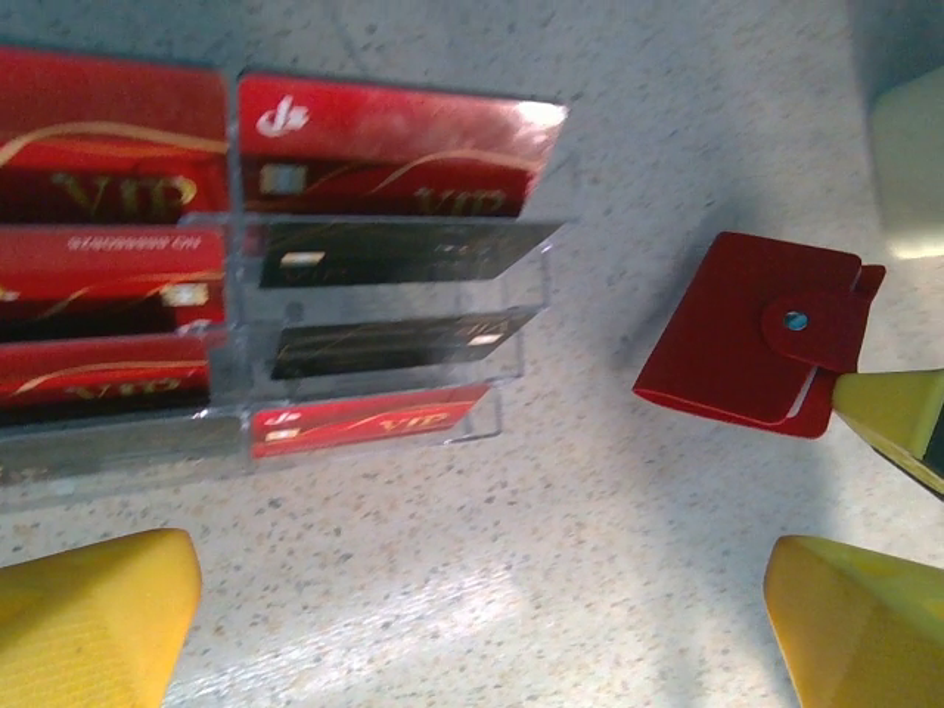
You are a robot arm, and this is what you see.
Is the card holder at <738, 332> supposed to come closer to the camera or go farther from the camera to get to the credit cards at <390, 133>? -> Closer.
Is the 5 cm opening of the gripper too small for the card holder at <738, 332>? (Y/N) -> Y.
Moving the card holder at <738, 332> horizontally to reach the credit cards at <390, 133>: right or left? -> Left.
